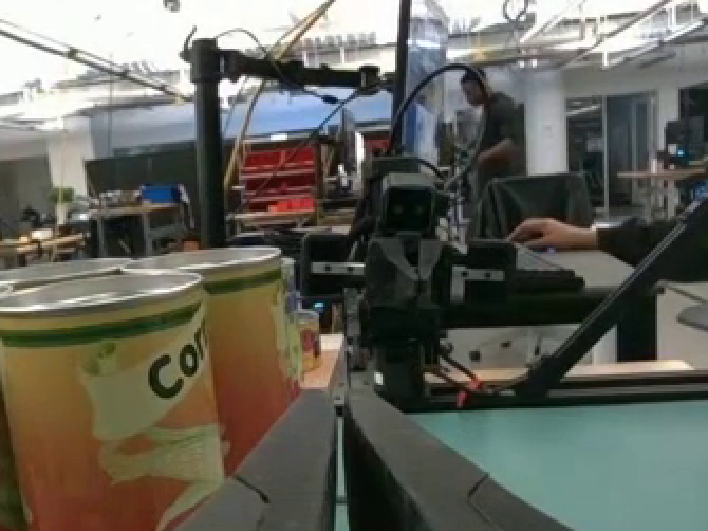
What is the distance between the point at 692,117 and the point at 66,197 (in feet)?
15.173

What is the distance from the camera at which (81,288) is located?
0.204m

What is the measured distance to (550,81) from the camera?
205.38 inches

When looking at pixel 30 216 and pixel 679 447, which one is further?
pixel 30 216

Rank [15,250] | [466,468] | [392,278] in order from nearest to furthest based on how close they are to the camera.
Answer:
[466,468] → [392,278] → [15,250]

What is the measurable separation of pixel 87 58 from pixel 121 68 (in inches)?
9.98

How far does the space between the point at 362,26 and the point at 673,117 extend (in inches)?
94.73

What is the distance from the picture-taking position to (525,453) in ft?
2.139

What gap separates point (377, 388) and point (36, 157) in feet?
16.697

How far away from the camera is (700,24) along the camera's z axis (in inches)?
201.70

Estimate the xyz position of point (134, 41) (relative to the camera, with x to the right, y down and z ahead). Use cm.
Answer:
(-157.5, -159.9, 481.3)

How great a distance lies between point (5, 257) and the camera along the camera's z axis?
443.8 cm

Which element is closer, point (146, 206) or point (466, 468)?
point (466, 468)

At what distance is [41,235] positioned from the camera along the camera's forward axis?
484.4 centimetres

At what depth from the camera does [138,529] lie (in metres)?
0.189

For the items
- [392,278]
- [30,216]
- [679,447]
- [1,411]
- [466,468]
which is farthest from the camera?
[30,216]

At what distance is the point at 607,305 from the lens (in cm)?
75.5

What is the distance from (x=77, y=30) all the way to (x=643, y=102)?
415.2 cm

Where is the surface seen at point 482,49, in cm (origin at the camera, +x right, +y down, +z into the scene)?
(90.9, -154.8, 514.2)

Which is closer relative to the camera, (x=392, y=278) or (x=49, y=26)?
(x=392, y=278)

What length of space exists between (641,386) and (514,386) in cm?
14.8

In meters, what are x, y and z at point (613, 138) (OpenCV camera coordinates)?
(1.910, -0.935, 5.376)

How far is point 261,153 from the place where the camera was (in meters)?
4.195
